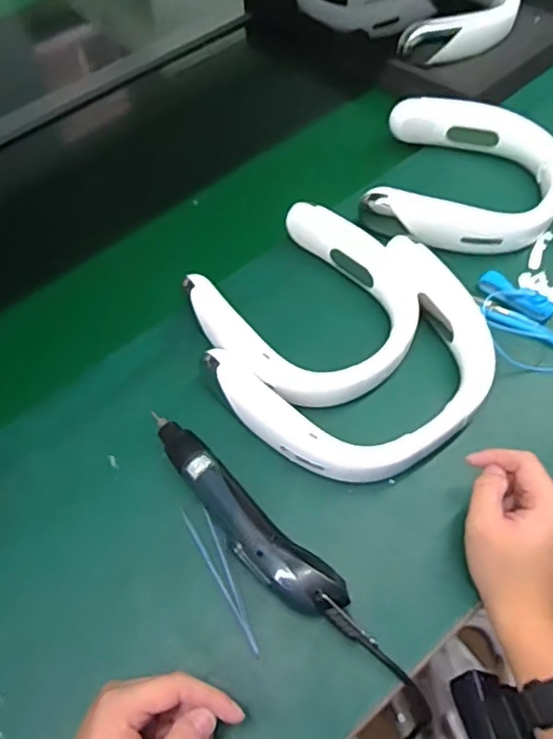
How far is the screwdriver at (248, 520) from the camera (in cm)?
49.3
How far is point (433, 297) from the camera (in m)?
0.523
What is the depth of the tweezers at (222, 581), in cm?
47.8
